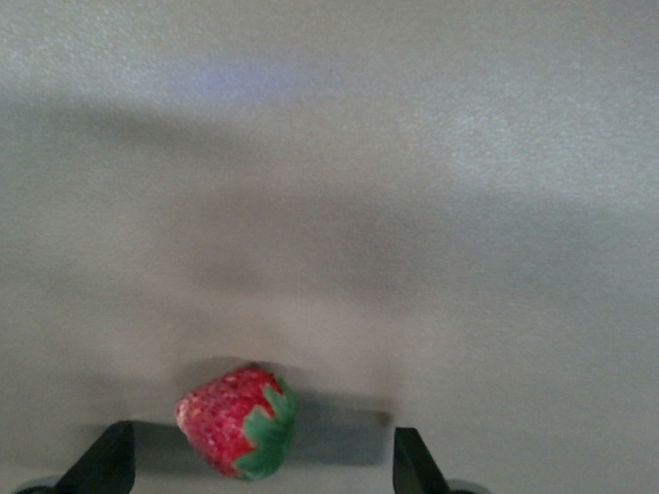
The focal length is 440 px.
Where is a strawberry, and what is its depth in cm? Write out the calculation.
Position in the image: (237, 420)
Opposite edges: (219, 378), (268, 475)
Span in pixels = √((268 - 219)² + (475 - 378)²) = 109 px
Real span ≈ 3.1 cm
Distance = focal length · real span / span in pixels = 440 · 3.1 / 109 = 12.5 cm
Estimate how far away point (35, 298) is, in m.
0.13
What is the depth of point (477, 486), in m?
0.16
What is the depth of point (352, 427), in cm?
15.0
